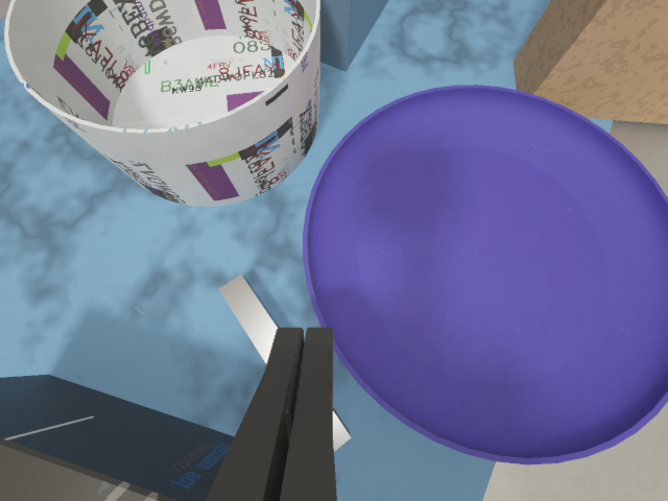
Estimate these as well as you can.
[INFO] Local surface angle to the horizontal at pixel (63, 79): 88 degrees
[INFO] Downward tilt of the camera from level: 72 degrees
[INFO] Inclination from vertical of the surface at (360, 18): 0 degrees
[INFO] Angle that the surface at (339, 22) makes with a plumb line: 0 degrees
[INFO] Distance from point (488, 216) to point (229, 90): 14.4 centimeters
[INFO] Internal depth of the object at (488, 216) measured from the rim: 1.5 centimeters
